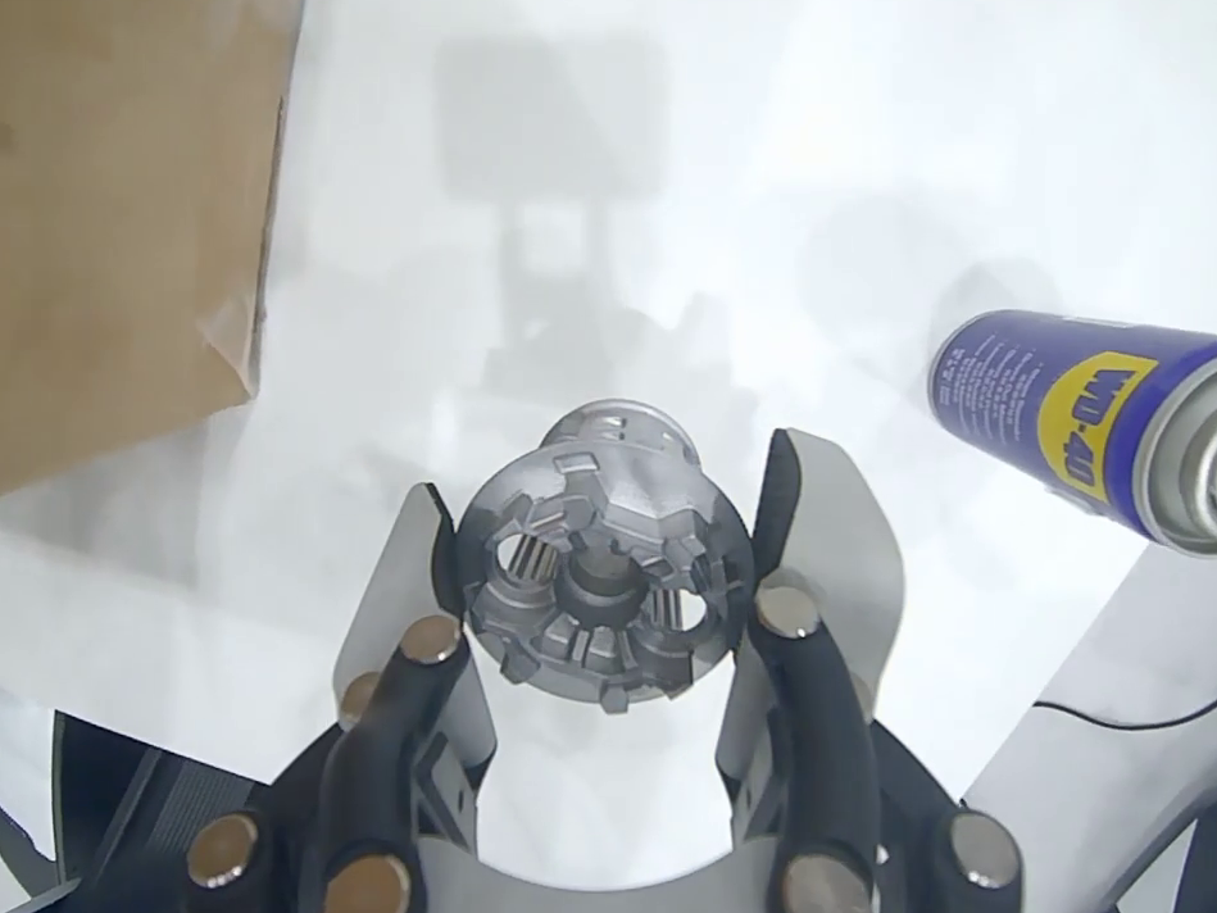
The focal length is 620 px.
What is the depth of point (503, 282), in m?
0.199
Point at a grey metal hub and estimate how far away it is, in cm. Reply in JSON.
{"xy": [603, 563], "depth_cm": 11.3}
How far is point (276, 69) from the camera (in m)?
0.168
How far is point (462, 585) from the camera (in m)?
0.111
